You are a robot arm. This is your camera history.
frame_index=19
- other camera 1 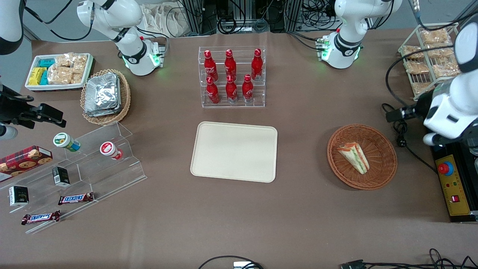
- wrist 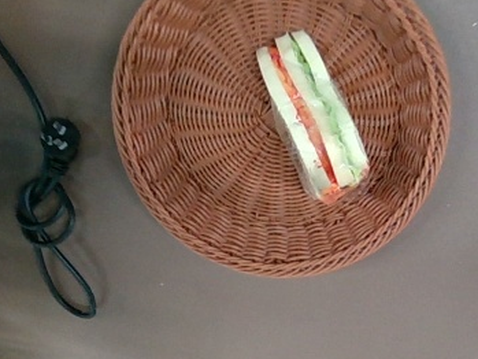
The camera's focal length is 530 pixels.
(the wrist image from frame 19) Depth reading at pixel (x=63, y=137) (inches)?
21.1 in.
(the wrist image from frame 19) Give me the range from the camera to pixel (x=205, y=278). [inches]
23.0 in.
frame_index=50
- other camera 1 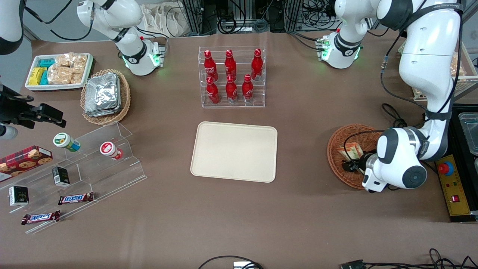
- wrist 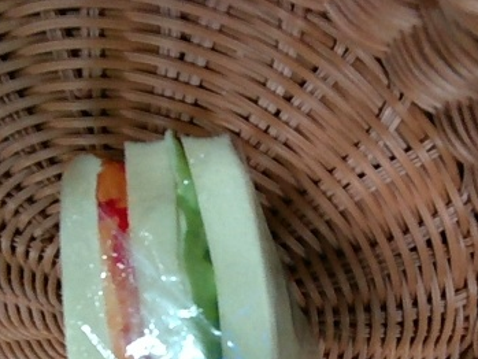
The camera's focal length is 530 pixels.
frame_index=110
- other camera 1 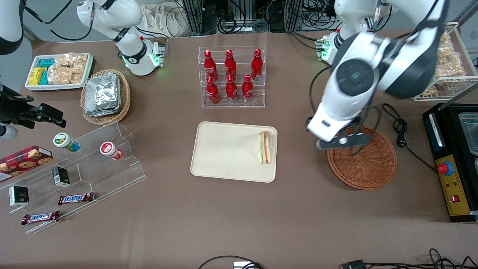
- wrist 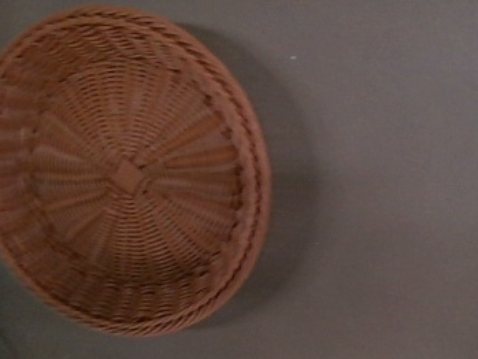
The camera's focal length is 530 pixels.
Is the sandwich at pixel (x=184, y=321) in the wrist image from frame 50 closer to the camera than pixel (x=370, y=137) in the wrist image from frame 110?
Yes.
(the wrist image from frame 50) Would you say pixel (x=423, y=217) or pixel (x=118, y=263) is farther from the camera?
Pixel (x=423, y=217).
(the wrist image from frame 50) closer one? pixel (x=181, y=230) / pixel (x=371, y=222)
Pixel (x=181, y=230).
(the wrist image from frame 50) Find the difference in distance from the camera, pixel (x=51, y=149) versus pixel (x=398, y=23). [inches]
2.2 in.
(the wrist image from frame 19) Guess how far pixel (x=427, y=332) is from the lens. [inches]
22.0 in.
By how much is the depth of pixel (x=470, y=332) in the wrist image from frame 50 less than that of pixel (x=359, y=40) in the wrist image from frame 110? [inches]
11.6 in.
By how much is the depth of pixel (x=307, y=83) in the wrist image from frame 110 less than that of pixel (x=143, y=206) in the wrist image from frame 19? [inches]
3.8 in.
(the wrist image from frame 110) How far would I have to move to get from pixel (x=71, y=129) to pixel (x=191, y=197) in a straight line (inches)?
5.2 in.
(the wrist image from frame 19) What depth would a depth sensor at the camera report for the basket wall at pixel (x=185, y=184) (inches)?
21.0 in.
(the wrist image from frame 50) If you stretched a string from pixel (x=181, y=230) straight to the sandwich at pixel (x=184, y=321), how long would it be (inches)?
0.8 in.
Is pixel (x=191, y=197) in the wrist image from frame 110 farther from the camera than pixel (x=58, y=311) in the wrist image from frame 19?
No.
